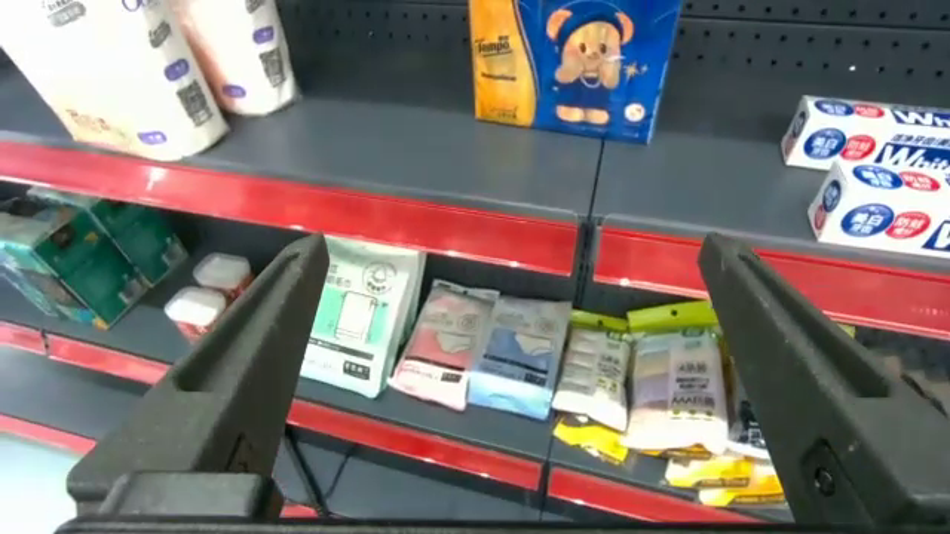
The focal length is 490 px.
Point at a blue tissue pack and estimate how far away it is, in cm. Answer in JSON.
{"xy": [512, 376], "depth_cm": 67.6}
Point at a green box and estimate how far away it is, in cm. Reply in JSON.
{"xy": [134, 223], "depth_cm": 82.9}
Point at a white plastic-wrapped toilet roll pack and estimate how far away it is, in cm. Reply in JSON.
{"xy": [100, 52], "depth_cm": 37.7}
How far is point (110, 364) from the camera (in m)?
0.819
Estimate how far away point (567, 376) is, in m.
0.672
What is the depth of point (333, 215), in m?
0.401
